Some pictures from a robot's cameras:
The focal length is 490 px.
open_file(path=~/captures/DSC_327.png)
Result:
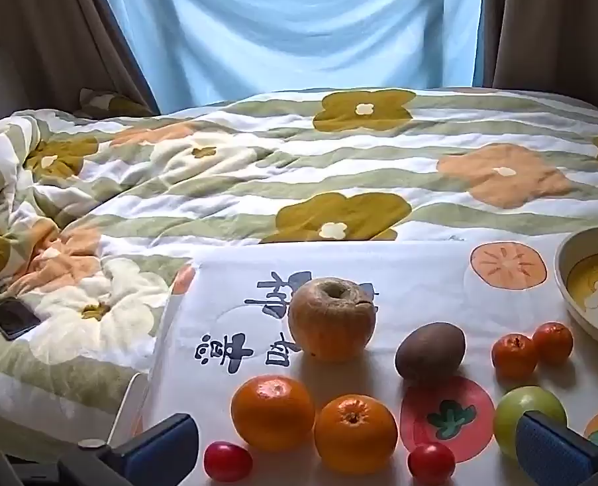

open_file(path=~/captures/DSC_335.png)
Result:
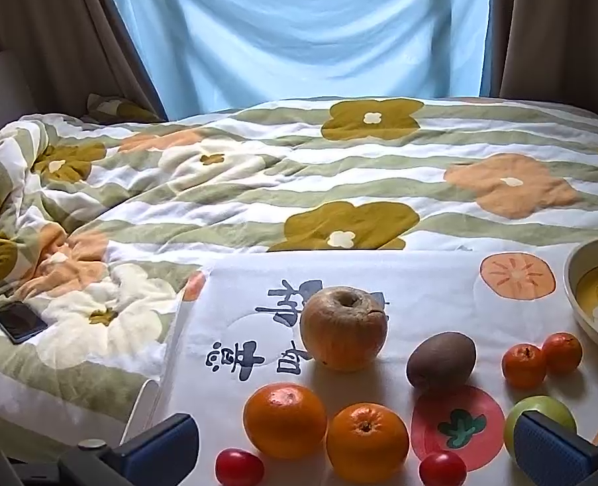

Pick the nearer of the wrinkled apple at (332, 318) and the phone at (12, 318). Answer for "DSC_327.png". The closer one is the wrinkled apple.
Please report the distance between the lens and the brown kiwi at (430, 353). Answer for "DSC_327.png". It's 14.7 in away.
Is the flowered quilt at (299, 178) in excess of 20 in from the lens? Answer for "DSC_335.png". Yes
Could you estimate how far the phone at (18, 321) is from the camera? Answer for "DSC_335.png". The camera is 33.0 in from the phone at (18, 321).
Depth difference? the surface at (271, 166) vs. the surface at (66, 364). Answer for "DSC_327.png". Roughly 18.1 in farther from the camera.
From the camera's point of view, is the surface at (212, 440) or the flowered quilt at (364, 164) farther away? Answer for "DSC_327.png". The more distant is the flowered quilt at (364, 164).
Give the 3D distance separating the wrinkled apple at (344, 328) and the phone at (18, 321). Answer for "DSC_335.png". Just about 29.1 in.
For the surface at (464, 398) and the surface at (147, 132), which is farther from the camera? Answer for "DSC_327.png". Probably the surface at (147, 132).
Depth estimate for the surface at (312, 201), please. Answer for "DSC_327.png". The surface at (312, 201) sits about 39.5 in away.
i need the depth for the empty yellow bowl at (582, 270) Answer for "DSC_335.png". 18.3 in.
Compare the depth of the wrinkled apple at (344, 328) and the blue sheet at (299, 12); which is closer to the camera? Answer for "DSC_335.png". The wrinkled apple.
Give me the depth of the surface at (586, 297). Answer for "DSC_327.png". Somewhere near 17.0 in.
